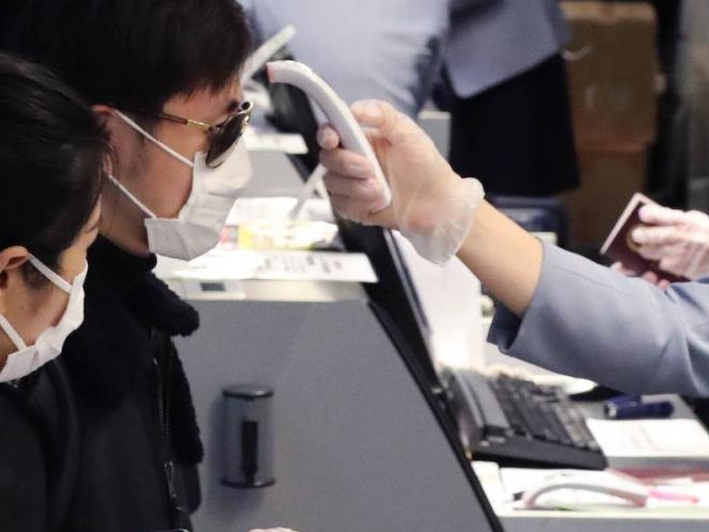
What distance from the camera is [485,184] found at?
21.8ft

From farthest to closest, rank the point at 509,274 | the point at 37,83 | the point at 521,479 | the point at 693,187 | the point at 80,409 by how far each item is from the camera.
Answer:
the point at 693,187 > the point at 521,479 > the point at 509,274 > the point at 80,409 > the point at 37,83

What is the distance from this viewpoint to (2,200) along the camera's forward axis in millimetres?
1475

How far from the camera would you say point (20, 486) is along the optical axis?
1771mm

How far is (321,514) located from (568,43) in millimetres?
4836

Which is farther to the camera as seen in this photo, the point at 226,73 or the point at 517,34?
the point at 517,34

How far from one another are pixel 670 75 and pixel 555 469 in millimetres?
5569

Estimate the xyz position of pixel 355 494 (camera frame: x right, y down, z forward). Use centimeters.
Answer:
(0, 35, 290)

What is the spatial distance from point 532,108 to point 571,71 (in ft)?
3.71

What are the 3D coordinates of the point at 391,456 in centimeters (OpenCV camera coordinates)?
(6, 29, 289)

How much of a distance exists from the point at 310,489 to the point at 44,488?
1.12 m

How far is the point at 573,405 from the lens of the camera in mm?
3701

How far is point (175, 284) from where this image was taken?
2.89 metres

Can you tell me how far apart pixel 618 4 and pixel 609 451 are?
4.85m

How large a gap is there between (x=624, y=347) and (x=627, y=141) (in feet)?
18.0

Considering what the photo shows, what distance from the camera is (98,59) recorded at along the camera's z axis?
81.9 inches

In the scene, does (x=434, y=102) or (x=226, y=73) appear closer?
(x=226, y=73)

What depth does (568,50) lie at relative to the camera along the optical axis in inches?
305

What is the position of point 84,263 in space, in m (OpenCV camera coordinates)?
(-0.23, 0.00, 1.62)

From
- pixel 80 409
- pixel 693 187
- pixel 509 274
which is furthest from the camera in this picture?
pixel 693 187

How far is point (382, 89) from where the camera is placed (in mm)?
4758

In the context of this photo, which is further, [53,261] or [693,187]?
[693,187]

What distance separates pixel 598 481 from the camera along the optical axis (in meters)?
3.22
